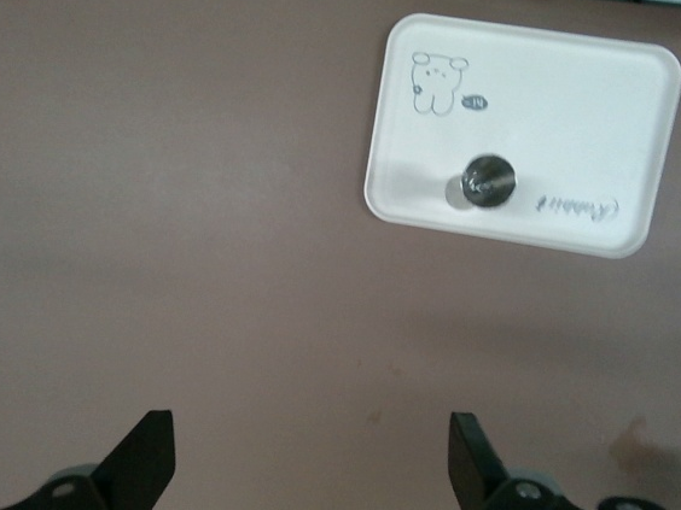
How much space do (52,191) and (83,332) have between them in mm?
170

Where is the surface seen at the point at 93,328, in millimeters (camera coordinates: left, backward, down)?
(295, -555, 88)

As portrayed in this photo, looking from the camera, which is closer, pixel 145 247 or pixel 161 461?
pixel 161 461

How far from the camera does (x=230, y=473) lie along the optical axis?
56.1 centimetres

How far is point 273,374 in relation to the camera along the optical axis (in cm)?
54.7

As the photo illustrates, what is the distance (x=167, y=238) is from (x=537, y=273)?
1.388 feet

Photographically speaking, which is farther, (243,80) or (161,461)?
(243,80)

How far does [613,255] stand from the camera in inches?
20.20

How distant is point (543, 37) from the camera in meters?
0.495

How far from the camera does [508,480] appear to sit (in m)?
0.112

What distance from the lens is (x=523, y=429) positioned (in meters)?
0.536

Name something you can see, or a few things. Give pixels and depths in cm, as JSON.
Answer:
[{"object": "cream tray", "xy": [578, 103], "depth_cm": 50.1}]

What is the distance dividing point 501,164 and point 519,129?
13.8 centimetres

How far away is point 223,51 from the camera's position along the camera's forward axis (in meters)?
0.520

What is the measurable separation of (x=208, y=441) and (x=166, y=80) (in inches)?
16.74

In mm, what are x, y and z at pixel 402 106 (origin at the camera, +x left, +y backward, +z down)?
(-68, -513, -162)

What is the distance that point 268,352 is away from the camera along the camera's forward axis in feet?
1.789

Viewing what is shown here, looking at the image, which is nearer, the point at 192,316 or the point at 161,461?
the point at 161,461
